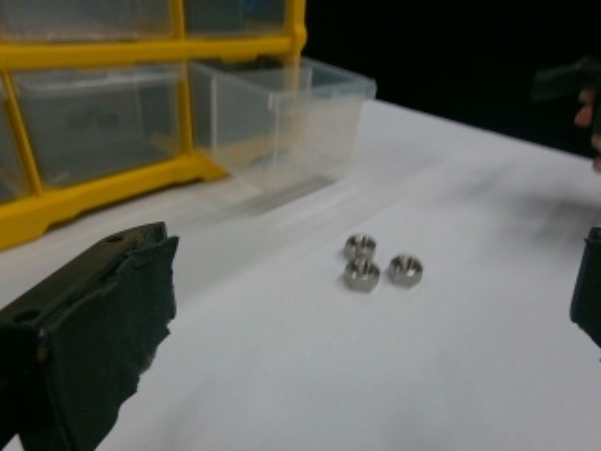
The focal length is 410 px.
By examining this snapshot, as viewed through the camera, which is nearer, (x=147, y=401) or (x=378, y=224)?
(x=147, y=401)

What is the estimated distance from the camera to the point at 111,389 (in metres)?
0.07

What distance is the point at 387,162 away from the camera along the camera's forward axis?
1.531 feet

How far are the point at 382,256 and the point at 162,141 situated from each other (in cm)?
20.8

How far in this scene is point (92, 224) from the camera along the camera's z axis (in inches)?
12.37

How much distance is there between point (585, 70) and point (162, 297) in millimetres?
397

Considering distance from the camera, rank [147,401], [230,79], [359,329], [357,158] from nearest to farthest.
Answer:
[147,401]
[359,329]
[230,79]
[357,158]

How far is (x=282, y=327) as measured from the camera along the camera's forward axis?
9.29 inches

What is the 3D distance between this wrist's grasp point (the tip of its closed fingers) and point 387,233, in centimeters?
22.6

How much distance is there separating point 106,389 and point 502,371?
0.694ft

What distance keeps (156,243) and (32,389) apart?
0.04 metres

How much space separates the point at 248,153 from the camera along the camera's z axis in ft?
1.06

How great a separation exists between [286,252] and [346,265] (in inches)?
1.93

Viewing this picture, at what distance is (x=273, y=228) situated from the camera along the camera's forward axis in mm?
328

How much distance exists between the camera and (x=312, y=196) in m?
0.38

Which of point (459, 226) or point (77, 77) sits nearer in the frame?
point (77, 77)

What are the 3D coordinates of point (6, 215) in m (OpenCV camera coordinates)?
(-0.188, -0.007, 0.277)

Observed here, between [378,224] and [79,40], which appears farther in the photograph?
[378,224]

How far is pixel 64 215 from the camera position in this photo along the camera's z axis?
0.30m

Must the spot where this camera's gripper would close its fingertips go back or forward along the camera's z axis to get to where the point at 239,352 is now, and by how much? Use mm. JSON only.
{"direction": "forward", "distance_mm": 107}

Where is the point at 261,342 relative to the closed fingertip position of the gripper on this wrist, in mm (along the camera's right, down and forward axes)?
(-40, 57, 114)

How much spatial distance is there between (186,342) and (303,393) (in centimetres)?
6.9

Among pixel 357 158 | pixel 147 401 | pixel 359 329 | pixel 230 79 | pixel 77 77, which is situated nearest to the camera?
pixel 147 401

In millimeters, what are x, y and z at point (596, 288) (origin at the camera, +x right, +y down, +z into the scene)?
(62, 13, 80)

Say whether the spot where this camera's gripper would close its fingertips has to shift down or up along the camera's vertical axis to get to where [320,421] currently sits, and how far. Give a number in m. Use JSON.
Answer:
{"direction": "down", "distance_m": 0.083}

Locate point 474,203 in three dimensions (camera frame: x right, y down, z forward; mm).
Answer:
(172, -21, 391)

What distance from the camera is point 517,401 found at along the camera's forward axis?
0.657 ft
